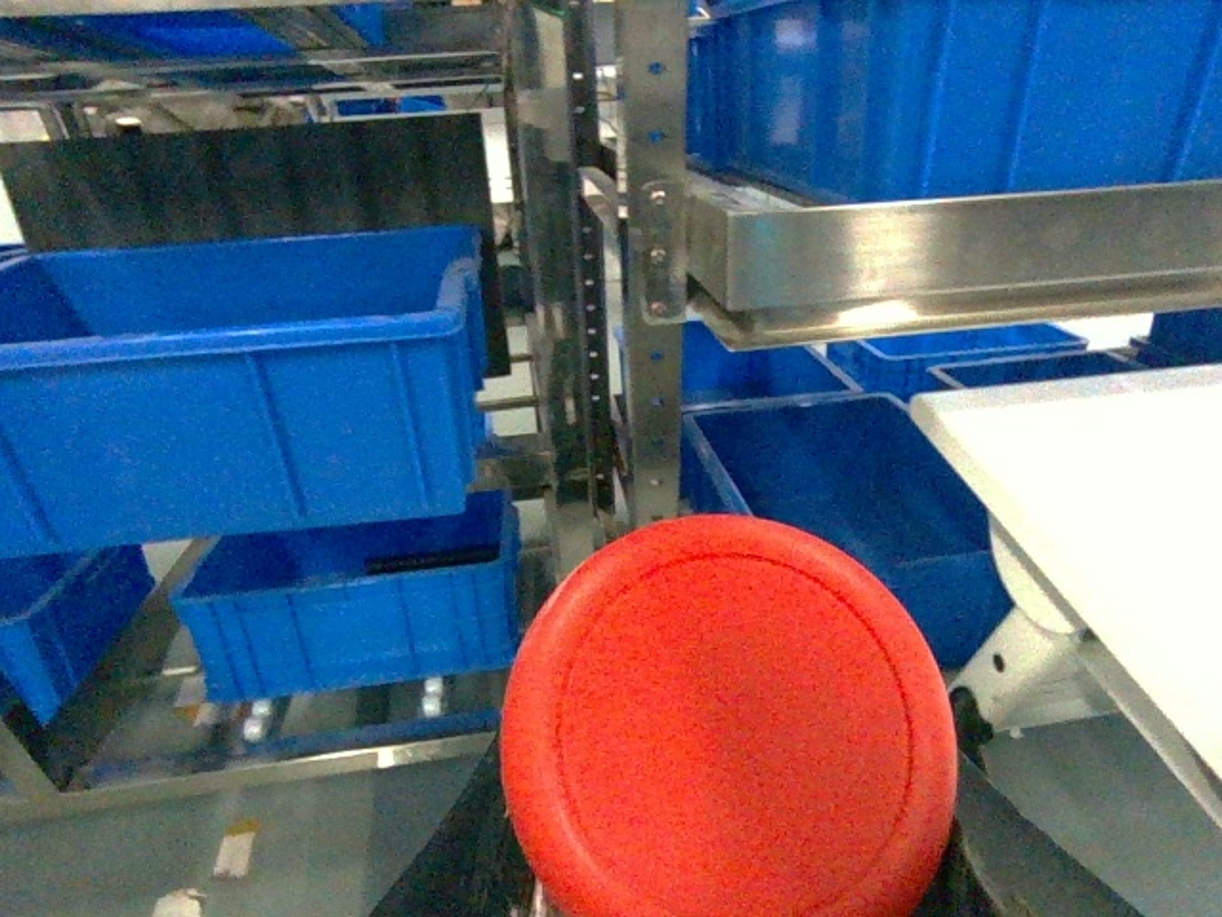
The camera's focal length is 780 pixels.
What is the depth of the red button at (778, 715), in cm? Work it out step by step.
Real size ≈ 4.0 cm
Edge pixels: (503, 715), (951, 715)
Size in the image = 951 - 503 = 448 px
Depth = focal length × real size / size in the image = 780 × 4.0 / 448 = 7.0 cm
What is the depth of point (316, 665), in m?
0.984
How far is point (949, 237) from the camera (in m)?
0.557
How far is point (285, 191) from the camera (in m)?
0.818
